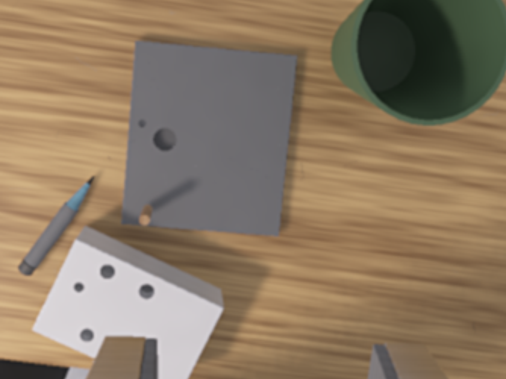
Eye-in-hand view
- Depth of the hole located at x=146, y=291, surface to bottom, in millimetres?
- 13 mm
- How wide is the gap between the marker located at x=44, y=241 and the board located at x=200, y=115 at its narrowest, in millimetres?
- 21 mm
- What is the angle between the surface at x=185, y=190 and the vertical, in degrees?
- 90 degrees
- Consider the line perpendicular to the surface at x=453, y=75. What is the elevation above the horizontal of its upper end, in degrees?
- 8 degrees
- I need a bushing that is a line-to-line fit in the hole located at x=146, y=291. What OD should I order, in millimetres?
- 11 mm
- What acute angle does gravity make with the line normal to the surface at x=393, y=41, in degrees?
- 0 degrees
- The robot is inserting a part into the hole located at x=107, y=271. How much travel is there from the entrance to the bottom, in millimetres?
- 13 mm
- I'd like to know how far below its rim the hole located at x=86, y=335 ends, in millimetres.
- 10 mm
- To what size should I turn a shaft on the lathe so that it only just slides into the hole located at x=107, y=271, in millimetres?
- 10 mm
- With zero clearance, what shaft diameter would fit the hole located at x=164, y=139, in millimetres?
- 16 mm
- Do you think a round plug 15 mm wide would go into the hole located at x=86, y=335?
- no
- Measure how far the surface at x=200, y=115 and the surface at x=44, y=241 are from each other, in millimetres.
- 140 mm
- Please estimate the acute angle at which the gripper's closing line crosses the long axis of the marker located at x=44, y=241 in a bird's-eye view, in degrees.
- 55 degrees
